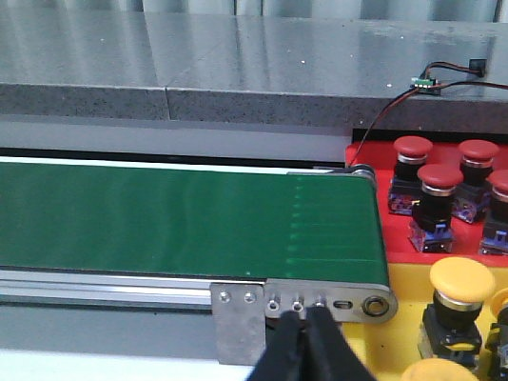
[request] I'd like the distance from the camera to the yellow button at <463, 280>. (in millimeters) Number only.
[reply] 273
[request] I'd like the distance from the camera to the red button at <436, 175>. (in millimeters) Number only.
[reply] 393
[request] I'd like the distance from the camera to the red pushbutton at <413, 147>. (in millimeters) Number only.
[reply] 448
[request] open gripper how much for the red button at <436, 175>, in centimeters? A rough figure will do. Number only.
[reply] 4
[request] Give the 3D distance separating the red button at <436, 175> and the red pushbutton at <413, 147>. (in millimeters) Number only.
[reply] 64
